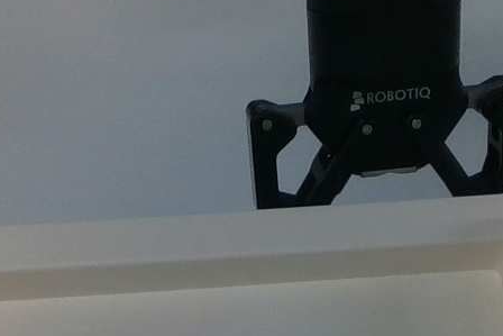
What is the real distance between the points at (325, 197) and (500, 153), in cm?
9.3
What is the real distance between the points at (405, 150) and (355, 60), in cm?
6.4
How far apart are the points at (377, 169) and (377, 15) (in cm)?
8.6
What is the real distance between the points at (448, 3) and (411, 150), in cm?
7.7
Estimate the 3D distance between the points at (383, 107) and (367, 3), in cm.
6.1
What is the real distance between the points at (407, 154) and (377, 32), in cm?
7.5
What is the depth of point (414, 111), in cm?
49.6
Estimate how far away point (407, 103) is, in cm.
50.0
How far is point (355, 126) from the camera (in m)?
0.493
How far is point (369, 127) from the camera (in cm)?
49.4
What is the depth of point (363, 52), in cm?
46.4
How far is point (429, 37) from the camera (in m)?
0.463
